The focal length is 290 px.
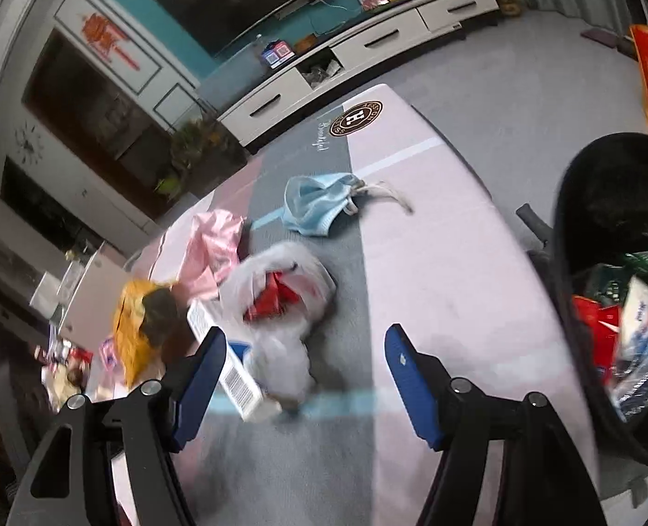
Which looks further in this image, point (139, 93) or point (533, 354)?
point (139, 93)

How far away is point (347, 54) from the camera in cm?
131.7

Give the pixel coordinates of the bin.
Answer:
(613, 244)

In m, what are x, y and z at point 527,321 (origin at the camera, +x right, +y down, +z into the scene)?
(0.107, 0.031, 0.120)

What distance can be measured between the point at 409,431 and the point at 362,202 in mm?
184

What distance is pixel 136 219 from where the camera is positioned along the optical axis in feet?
8.083

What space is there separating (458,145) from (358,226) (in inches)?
30.93

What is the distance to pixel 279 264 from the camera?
0.582 ft

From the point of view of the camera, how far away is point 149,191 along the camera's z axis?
2.586 m

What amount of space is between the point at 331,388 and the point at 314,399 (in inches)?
0.52

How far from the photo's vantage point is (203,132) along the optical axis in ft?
5.618

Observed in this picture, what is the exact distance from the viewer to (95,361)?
0.437 metres

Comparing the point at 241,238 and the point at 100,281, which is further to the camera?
the point at 100,281

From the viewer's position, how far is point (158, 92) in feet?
5.110

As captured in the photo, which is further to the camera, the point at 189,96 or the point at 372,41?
the point at 189,96

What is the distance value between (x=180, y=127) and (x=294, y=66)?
1047mm

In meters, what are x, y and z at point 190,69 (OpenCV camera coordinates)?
(-0.915, -1.353, 1.481)

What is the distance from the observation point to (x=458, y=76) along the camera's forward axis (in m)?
1.010
